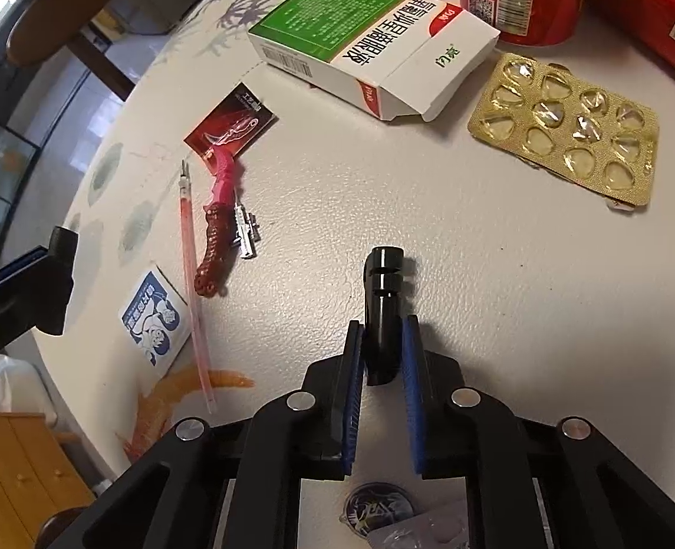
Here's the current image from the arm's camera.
Q1. Locate the little black pen cap and estimate the distance from the camera (cm).
A1. column 385, row 289, 12.4 centimeters

Q2. Where in the image do you see the gold blister pack, and how far from the camera (in cm)?
A2. column 566, row 130, 12.2 centimeters

Q3. Say the depth of the spot at pixel column 230, row 12. In cm, please. Number only.
A3. 20.5

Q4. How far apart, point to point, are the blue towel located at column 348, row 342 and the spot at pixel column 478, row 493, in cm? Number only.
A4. No blue towel in this image.

